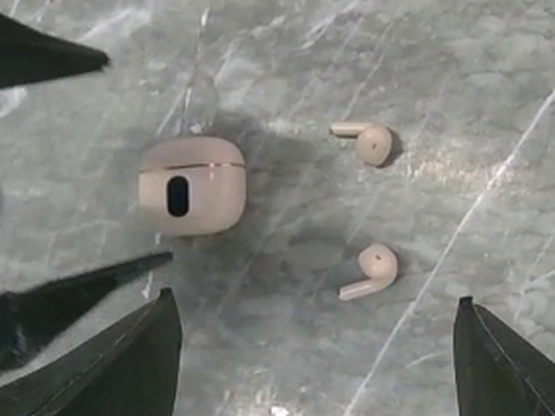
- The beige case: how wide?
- 2.0 inches.
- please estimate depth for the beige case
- 13.8 inches.
